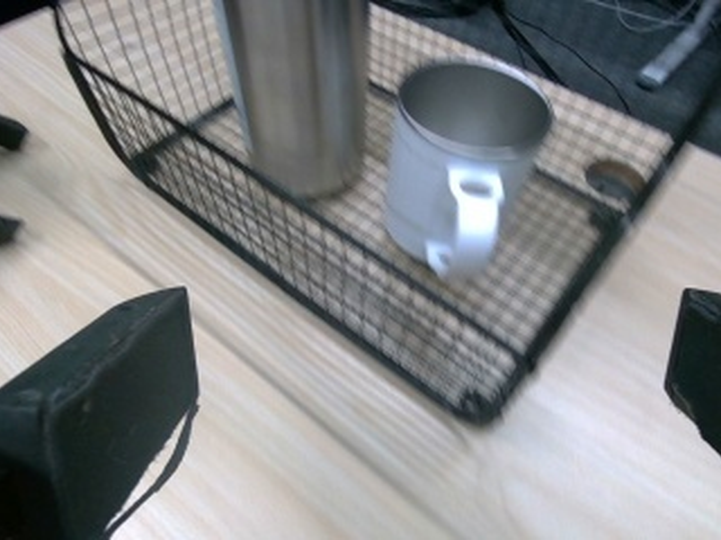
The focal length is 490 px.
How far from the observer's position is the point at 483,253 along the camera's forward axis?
233mm

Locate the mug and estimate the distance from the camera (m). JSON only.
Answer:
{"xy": [463, 165], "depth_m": 0.242}

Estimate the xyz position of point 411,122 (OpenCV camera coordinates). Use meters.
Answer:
(0.026, -0.075, 0.248)

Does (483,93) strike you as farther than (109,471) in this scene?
Yes

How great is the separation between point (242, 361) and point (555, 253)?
0.224 meters

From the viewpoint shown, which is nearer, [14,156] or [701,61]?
[14,156]

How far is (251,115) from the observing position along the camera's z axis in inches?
12.10

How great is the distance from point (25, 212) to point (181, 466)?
0.742 ft

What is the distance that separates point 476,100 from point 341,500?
0.774 feet

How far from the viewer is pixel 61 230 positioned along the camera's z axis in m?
0.350

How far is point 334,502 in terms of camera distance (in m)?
0.252

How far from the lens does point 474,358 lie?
292 millimetres

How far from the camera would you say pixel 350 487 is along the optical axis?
0.839 feet

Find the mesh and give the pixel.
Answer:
(361, 284)

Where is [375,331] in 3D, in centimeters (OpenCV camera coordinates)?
(0.9, 3.8, 30.3)

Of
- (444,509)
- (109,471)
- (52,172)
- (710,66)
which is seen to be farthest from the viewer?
(710,66)

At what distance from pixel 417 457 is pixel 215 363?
0.425ft

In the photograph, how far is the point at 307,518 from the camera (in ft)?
0.812

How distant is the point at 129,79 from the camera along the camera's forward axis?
1.468ft
